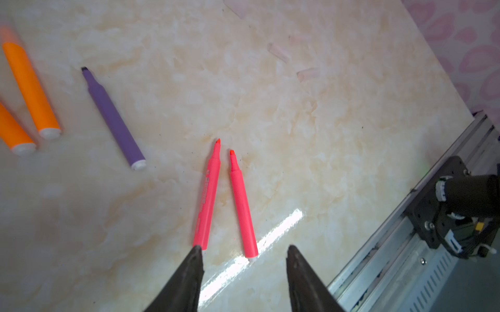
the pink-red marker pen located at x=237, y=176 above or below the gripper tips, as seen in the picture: above
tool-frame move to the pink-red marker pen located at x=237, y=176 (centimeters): left by 0.6; down by 2.9; forward by 11.9
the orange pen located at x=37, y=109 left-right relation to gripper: left
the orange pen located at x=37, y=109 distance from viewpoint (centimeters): 17.0
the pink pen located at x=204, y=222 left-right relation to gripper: left
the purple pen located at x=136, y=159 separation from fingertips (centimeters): 15.1
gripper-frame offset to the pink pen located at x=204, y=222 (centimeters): left by 4.1; down by 5.8; forward by 7.8
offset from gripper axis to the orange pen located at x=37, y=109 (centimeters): left by 19.9; up by 4.9
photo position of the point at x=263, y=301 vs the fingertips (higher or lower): lower
